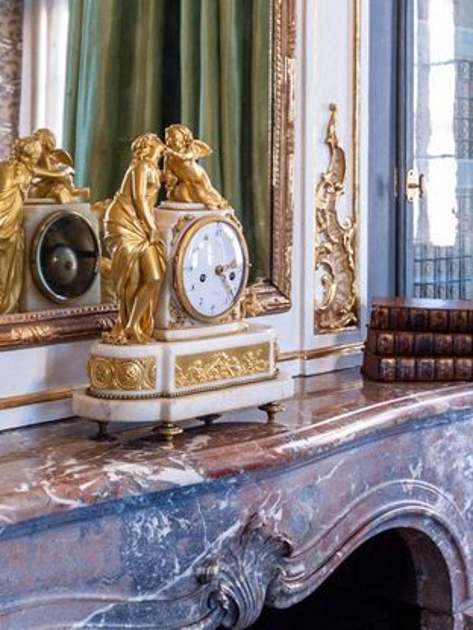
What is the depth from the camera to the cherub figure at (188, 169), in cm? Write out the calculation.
Edge pixels: (180, 124), (206, 207)
Actual size across the view ≈ 13.6 cm
Size in the image = sqrt((206 - 180)^2 + (207 - 124)^2) = 87 px
Focal length ≈ 1350 px
Distance from the camera = focal length * actual size / size in the image = 1350 * 13.6 / 87 = 211.0 cm
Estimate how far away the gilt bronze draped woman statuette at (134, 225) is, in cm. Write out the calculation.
Edge pixels: (139, 135), (139, 343)
Actual size across the view ≈ 30.6 cm
Size in the image = 343 - 135 = 208 px
Distance from the camera = focal length * actual size / size in the image = 1350 * 30.6 / 208 = 198.6 cm
